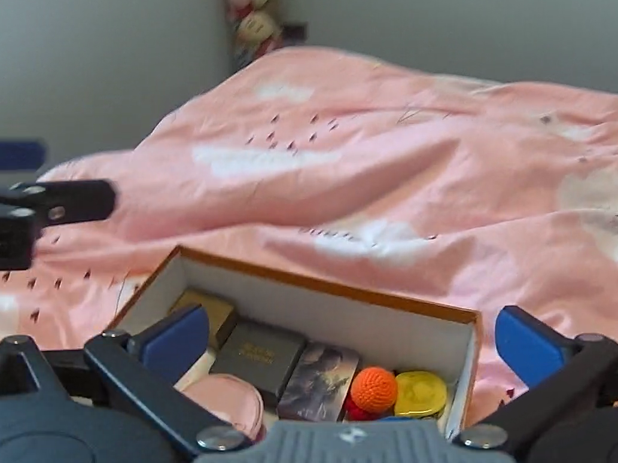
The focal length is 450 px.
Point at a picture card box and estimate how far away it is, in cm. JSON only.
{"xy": [319, 382], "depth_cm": 39.4}
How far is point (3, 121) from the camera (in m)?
1.100
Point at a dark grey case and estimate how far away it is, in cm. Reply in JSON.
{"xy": [257, 358], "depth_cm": 40.3}
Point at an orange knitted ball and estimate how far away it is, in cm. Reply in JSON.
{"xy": [374, 388], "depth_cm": 36.6}
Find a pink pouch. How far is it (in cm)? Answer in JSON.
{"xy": [233, 400], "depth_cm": 34.5}
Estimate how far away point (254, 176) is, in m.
0.576
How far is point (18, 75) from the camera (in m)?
1.109
